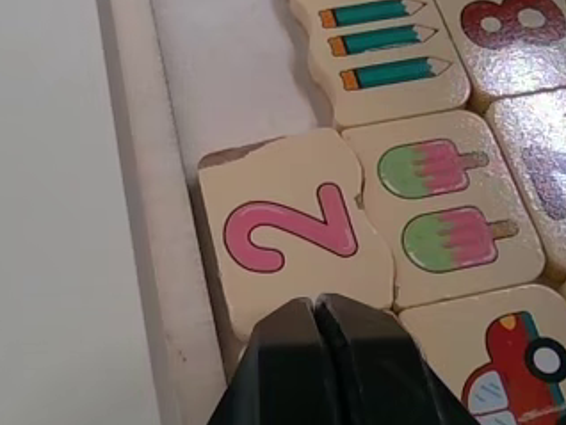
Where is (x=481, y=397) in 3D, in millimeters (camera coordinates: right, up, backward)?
(30, -28, -107)

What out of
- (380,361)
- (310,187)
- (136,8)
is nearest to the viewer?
(380,361)

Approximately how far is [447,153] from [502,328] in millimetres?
33

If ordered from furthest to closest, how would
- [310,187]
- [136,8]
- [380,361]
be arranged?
[136,8]
[310,187]
[380,361]

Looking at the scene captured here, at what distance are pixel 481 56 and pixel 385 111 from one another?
24mm

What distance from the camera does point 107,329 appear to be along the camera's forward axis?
0.113 meters

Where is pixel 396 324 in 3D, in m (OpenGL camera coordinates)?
(0.014, -0.014, -0.089)

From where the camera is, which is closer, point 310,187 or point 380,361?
point 380,361

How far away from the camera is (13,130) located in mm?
130

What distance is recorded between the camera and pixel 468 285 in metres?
0.116

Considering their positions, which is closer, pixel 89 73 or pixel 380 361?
pixel 380 361

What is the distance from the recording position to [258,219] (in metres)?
0.121

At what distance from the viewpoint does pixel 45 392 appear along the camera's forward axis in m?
0.107

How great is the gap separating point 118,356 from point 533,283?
0.225ft

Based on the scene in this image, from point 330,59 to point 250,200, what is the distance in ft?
0.112

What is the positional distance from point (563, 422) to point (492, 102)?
0.060 meters

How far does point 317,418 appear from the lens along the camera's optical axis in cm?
6.8

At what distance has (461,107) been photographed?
134 mm

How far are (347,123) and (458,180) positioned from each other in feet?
0.073

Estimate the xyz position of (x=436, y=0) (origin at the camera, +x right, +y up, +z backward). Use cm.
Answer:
(3.1, 4.3, -14.6)

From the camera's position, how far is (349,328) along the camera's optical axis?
8.7 cm

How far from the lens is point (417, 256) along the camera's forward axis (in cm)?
11.8

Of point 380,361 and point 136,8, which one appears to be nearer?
point 380,361
